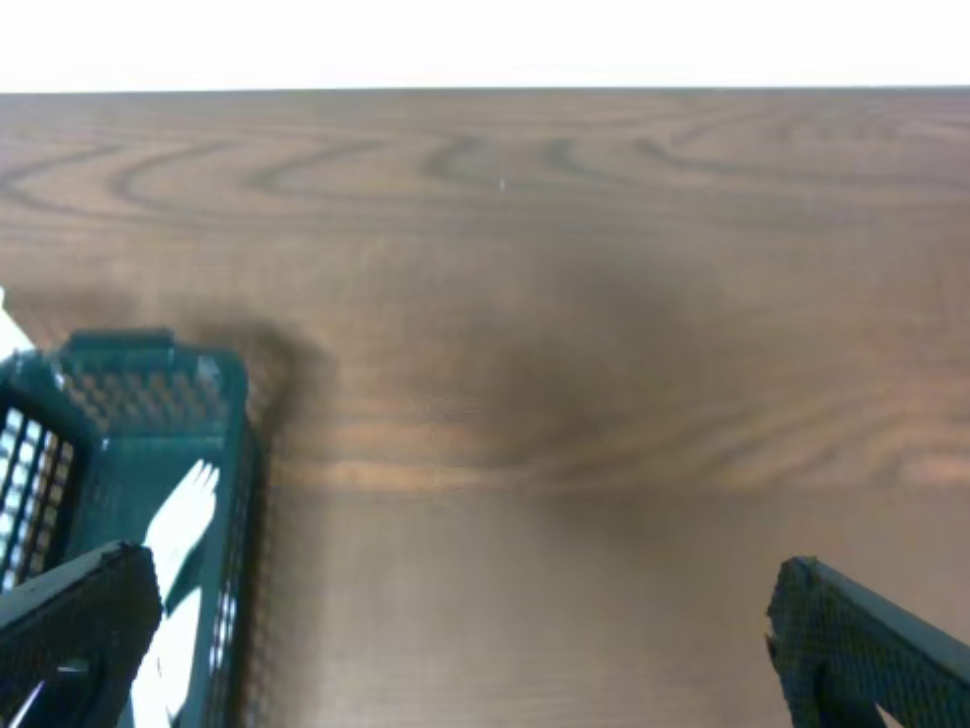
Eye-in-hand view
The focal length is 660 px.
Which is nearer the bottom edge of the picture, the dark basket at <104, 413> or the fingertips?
The fingertips

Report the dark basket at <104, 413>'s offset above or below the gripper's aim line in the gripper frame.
10.9 cm down

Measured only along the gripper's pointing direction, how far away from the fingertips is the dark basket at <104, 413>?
Roughly 24.9 cm

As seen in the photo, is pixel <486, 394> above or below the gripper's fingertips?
Above

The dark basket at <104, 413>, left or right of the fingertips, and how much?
20.2 cm left

